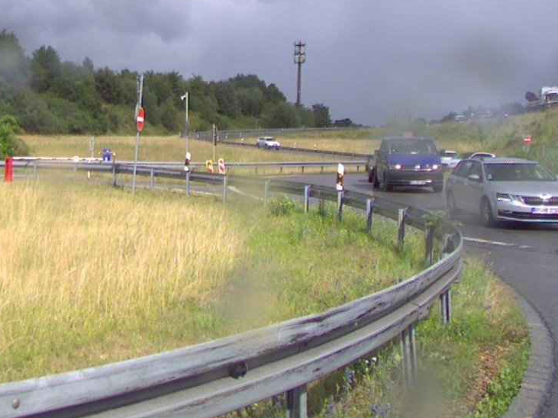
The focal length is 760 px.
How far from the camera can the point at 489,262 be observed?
11.3 metres

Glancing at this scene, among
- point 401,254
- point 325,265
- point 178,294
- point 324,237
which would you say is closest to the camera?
point 178,294

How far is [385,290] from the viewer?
928 cm

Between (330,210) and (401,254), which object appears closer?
(401,254)

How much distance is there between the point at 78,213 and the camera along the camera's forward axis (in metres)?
19.3

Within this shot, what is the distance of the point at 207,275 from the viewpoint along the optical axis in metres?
9.94

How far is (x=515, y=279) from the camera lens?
35.5 feet

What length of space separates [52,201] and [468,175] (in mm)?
11065

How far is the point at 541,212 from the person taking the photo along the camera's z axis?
17320 millimetres

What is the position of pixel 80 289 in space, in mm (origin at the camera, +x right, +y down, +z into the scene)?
(-2237, 896, 8448)

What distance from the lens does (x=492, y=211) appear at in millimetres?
17984

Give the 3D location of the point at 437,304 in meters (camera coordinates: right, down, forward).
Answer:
(1.54, 0.93, 8.47)

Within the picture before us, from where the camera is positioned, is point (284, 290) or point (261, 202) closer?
point (284, 290)

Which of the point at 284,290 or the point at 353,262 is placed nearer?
the point at 284,290

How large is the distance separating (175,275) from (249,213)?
377 inches

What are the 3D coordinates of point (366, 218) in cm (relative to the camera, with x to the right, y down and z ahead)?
(172, 18, 1684)

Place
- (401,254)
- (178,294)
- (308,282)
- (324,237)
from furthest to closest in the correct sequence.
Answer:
(324,237), (401,254), (308,282), (178,294)

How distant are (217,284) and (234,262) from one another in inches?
38.7

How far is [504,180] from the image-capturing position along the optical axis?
17956mm

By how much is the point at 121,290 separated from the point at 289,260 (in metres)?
3.80

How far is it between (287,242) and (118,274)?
560 centimetres

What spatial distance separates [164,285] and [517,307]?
3.81 meters

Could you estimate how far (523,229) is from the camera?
16.8 meters
